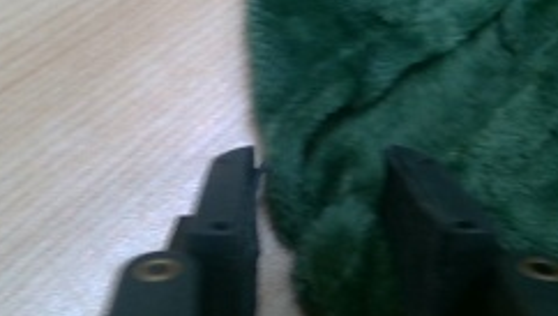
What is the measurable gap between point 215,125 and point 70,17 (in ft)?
0.146

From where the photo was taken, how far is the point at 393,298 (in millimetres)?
86

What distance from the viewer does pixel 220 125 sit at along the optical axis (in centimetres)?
11.7

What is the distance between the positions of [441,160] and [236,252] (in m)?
0.047

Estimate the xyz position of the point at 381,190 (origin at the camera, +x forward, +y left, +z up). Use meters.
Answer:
(0.094, -0.019, -0.006)

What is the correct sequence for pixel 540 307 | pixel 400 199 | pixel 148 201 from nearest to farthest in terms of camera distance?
pixel 540 307 < pixel 400 199 < pixel 148 201

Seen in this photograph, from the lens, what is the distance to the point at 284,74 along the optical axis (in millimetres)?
101

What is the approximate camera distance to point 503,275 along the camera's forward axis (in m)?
0.067

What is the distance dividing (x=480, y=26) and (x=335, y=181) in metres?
0.050

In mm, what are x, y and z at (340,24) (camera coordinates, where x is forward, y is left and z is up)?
(102, -12, 27)

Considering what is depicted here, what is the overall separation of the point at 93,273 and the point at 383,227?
60 mm

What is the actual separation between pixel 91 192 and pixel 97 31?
40 millimetres

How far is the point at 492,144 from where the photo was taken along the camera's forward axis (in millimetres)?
96

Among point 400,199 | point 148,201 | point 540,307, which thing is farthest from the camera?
point 148,201

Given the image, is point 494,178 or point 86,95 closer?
point 494,178

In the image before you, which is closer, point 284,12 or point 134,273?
point 134,273

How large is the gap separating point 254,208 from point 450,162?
0.126 ft

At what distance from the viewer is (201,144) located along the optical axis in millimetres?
115

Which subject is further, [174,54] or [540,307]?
[174,54]

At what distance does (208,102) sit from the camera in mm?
118

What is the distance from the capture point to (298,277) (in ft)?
0.308

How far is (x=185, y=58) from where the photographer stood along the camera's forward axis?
0.396 feet

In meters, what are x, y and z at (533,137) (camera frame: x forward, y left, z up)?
(0.097, -0.049, 0.004)
